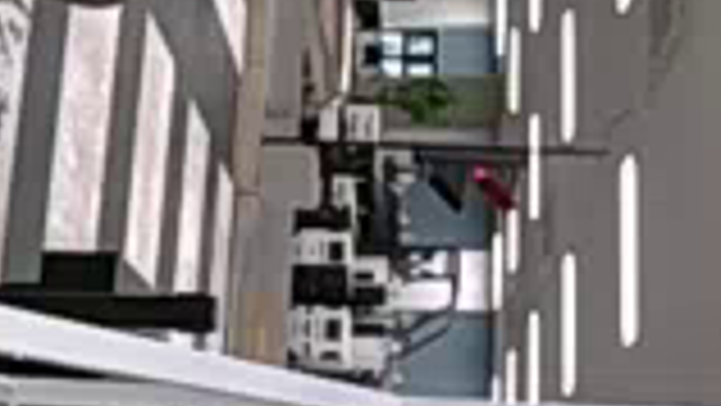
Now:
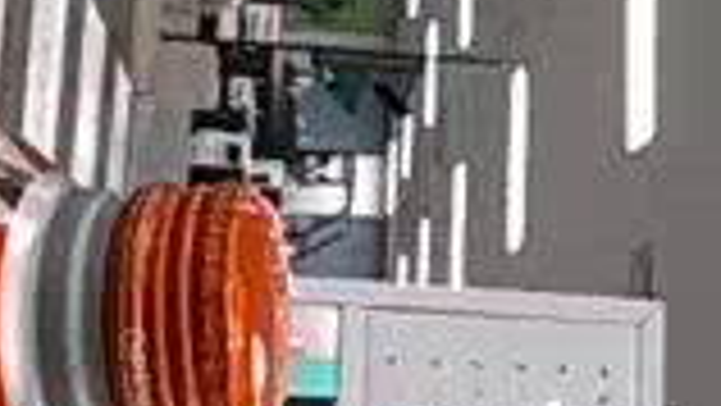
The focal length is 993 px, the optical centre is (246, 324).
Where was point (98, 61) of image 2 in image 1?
[201, 165]
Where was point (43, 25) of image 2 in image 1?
[147, 132]
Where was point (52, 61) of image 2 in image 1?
[156, 167]
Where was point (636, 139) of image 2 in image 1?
out of view
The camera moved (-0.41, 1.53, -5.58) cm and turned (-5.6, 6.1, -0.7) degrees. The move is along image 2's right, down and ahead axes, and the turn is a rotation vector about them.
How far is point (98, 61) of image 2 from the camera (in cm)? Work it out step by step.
Match in image 1: (201, 165)
Lens distortion: small
Without the rotation = (201, 165) rotated by (5.6, -6.1, 0.7) degrees = (95, 60)
Parallax in x = 95 - 98 = -3 px, too small to triangulate
Depth by eye ≈ 555.5 cm
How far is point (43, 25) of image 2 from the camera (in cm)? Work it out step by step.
Match in image 1: (147, 132)
Lens distortion: small
Without the rotation = (147, 132) rotated by (5.6, -6.1, 0.7) degrees = (38, 23)
Parallax in x = 38 - 43 = -5 px, too small to triangulate
Depth by eye ≈ 438.4 cm
